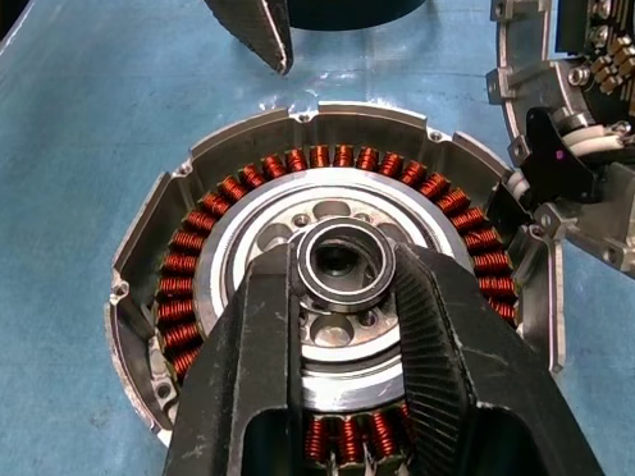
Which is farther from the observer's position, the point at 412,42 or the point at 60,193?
the point at 412,42

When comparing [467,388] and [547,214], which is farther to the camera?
[547,214]

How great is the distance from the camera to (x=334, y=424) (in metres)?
0.093

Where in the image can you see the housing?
(333, 329)

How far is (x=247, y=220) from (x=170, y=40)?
0.428 feet

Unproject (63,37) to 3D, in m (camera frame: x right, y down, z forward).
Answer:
(-0.113, -0.089, 0.214)

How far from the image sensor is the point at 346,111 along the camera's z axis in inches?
5.23

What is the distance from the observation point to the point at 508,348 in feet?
0.224

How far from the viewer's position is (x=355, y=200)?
121mm

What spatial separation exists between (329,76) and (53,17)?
0.138 meters

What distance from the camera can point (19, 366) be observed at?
131mm

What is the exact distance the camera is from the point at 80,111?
18.7 cm

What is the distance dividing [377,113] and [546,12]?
4.4 centimetres

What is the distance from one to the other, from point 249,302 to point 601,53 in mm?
79

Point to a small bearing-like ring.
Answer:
(346, 268)

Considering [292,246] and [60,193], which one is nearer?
[292,246]

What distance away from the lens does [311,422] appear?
92 mm

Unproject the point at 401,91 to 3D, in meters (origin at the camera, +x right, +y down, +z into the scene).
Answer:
(0.031, -0.054, 0.185)

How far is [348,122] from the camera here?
133 millimetres
